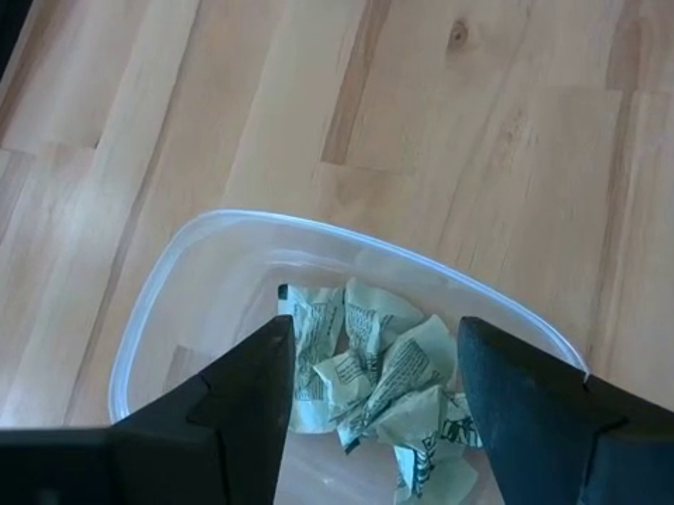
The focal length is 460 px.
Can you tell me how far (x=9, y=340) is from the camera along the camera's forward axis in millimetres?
231

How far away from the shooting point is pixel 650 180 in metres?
0.163

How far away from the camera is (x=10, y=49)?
0.285 metres

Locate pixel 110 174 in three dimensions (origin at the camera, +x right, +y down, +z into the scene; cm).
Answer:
(-11.8, -4.1, 23.7)

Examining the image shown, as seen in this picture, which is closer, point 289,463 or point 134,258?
point 289,463

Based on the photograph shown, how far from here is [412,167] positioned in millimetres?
190

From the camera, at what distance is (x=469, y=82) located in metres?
0.192

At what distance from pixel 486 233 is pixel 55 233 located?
21.6cm

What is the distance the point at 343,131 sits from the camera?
203 mm

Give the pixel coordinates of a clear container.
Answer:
(207,267)

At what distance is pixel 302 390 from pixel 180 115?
0.152 meters

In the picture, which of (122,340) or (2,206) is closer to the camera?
(122,340)

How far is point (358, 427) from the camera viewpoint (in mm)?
156

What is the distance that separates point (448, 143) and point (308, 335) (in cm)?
9.7

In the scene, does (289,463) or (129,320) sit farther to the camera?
(129,320)

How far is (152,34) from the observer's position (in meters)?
0.252

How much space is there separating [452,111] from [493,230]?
55 millimetres

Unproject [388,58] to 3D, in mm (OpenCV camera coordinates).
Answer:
(23, -88, 206)
